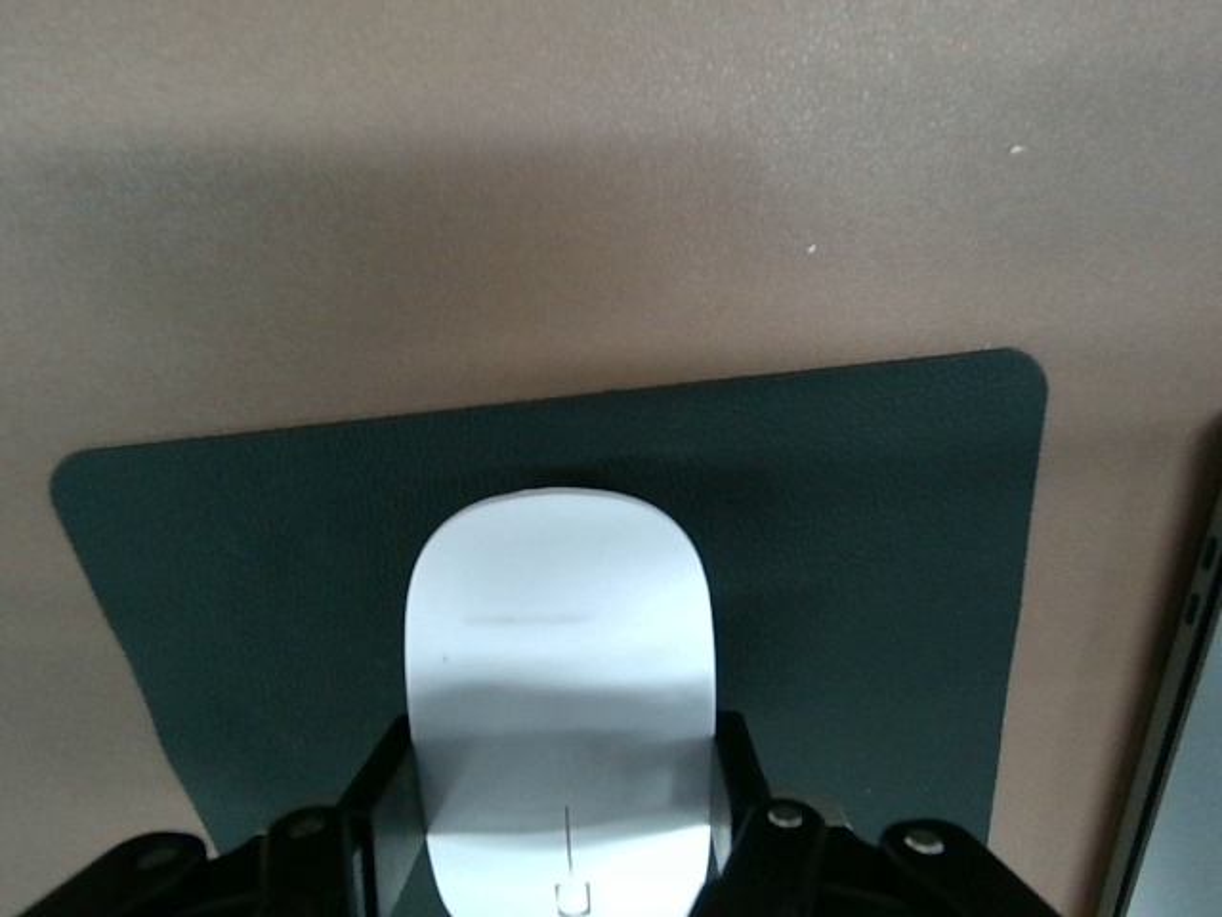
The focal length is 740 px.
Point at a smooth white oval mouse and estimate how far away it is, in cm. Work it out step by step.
Pixel: (558, 654)
Edge pixels: (407, 703), (715, 703)
Apparent span = 715 - 407 = 308 px
Real span: about 6.1 cm
Depth = focal length * real span / apparent span = 740 * 6.1 / 308 = 14.7 cm
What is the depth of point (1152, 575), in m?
0.172
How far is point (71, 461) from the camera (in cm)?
15.2
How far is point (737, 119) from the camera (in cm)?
13.1
